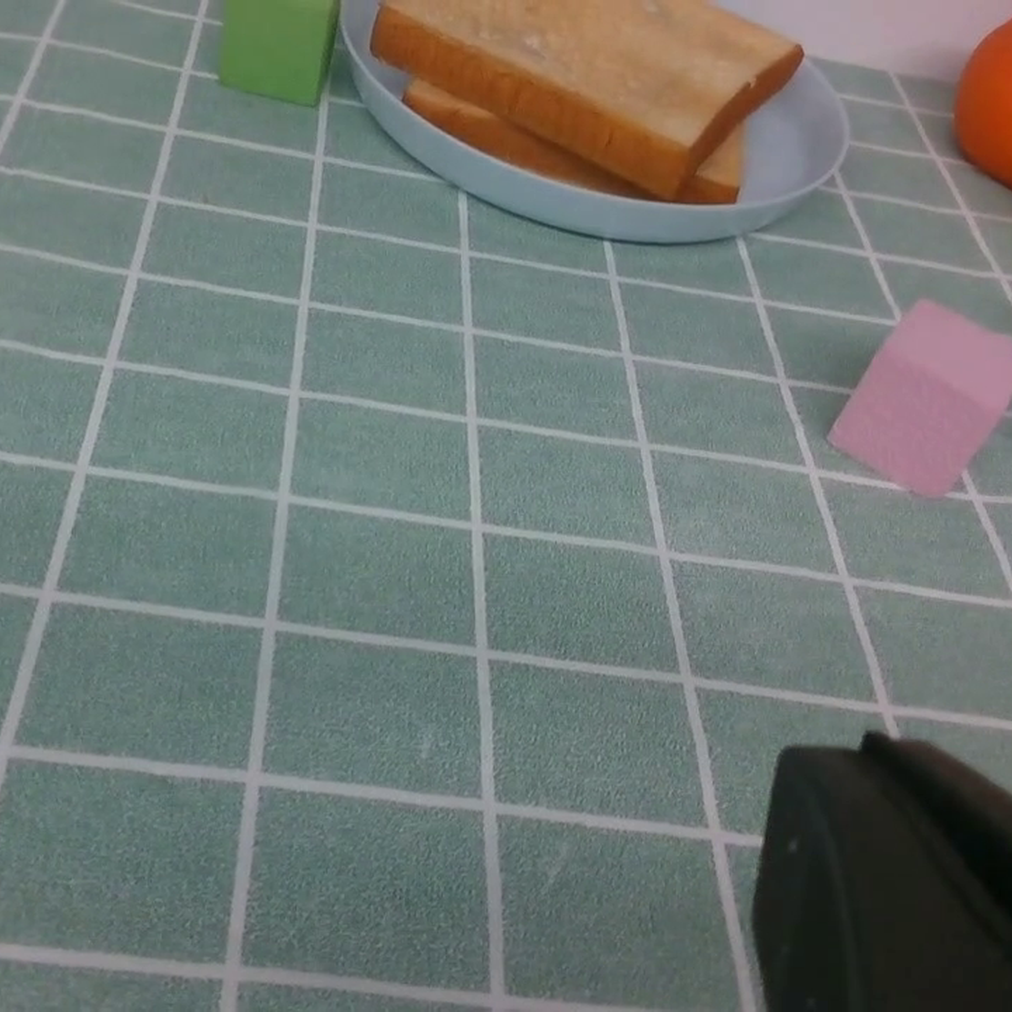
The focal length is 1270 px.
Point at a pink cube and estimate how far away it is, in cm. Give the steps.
Position in the image: (926, 392)
Opposite edges: (885, 475), (976, 323)
Size in pixels = √((976 - 885)² + (475 - 323)²) = 177 px
True size ≈ 4.8 cm
Depth = focal length · true size / size in pixels = 1270 · 4.8 / 177 = 34.4 cm
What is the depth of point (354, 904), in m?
0.233
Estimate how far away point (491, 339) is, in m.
0.370
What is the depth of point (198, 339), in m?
0.342
